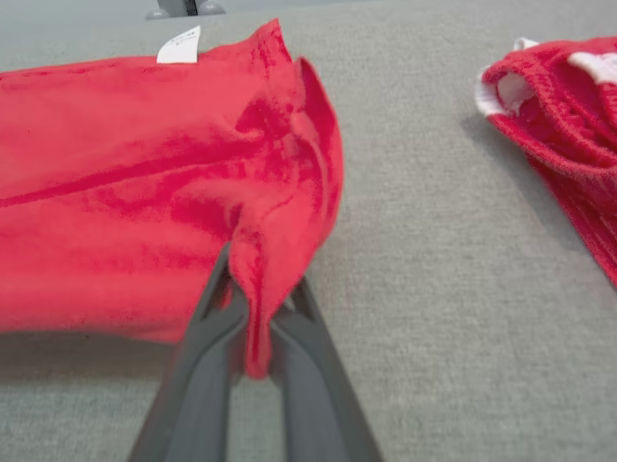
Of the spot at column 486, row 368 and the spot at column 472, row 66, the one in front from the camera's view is the spot at column 486, row 368.
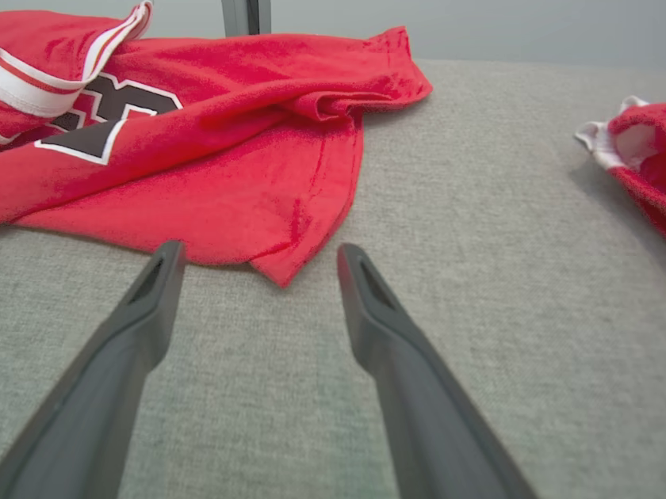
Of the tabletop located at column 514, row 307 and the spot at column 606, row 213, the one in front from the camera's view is the tabletop located at column 514, row 307.
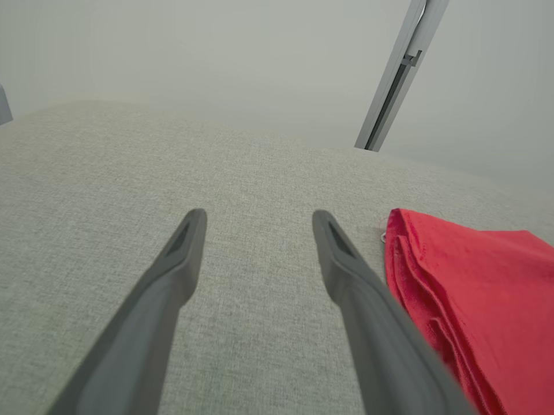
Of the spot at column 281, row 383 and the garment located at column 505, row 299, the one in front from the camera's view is the spot at column 281, row 383.
